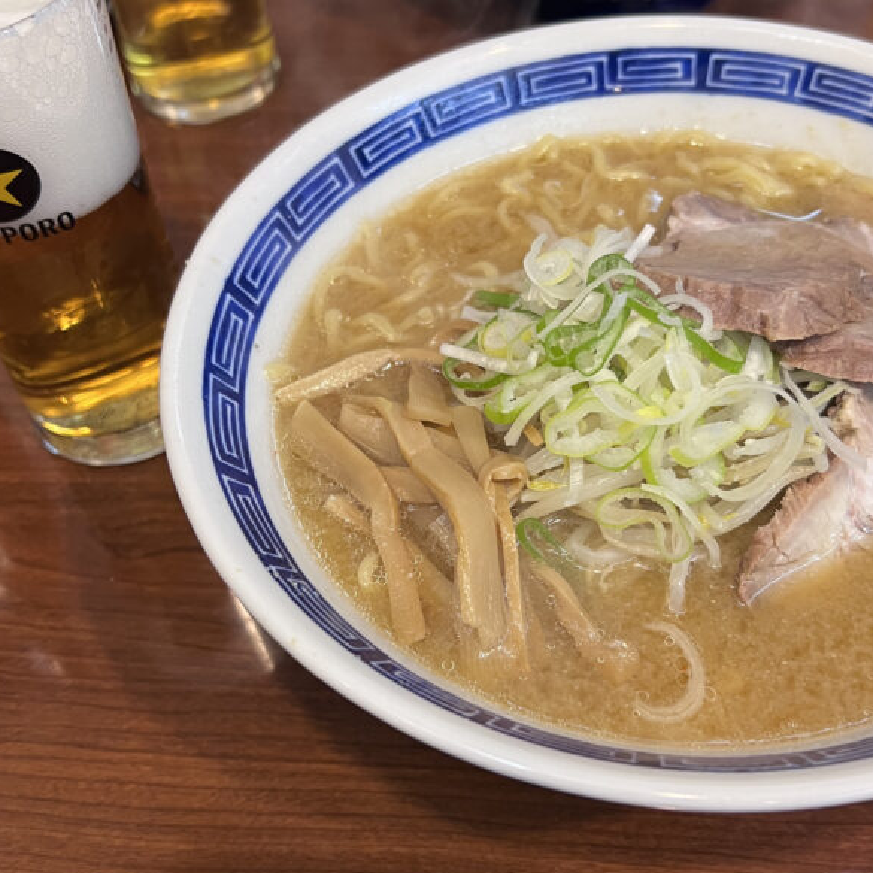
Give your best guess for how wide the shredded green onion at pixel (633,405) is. About 8.7 centimeters
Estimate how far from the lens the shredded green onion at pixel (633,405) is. About 35.9 centimeters
